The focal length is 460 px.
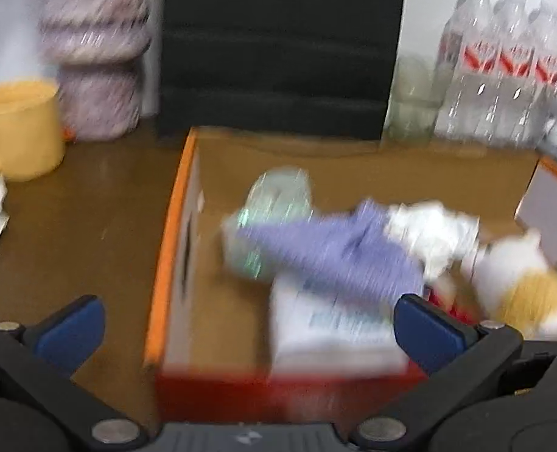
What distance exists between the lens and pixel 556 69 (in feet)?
1.790

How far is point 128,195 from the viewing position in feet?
1.298

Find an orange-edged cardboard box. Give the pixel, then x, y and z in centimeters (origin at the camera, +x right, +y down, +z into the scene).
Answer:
(172, 242), at (-5.2, 0.9, 22.3)

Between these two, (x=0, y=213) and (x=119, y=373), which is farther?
(x=0, y=213)

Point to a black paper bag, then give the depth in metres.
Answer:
(283,5), 0.430 metres

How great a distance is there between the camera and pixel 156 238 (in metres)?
0.345

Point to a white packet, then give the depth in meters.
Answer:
(326, 327), 0.222 meters

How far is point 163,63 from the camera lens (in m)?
0.449

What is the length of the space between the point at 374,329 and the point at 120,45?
38.5 cm

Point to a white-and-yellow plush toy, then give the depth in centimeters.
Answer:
(539,285), 23.9 centimeters

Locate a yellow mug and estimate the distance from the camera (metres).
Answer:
(13,132), 0.368 metres

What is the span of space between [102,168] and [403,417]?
1.404 feet

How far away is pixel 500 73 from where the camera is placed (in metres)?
0.548

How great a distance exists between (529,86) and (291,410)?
594 millimetres

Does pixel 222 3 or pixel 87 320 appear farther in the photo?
pixel 222 3

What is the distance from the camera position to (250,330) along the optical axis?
276mm

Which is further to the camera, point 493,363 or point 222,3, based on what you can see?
point 222,3

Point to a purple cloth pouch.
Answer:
(332, 251)

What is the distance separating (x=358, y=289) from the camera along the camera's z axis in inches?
9.08

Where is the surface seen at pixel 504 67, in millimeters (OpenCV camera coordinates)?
(315, -210, 543)

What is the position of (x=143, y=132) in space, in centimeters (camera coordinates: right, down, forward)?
(-16.0, -11.0, 51.7)

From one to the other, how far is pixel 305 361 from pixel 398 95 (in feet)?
1.459

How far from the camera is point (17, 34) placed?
1.652 ft
